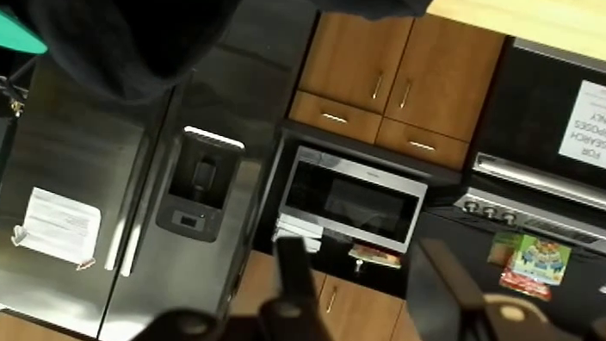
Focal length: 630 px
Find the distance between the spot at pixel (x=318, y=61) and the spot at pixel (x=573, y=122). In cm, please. The segment joining the spot at pixel (x=318, y=61) and the spot at pixel (x=573, y=122) has a length of 85 cm.
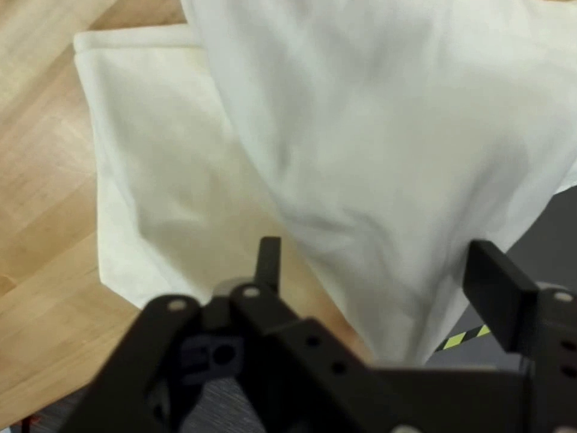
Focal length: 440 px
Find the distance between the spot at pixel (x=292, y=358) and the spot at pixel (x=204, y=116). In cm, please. The segment joining the spot at pixel (x=292, y=358) and the spot at pixel (x=204, y=116) has a length of 15 cm.
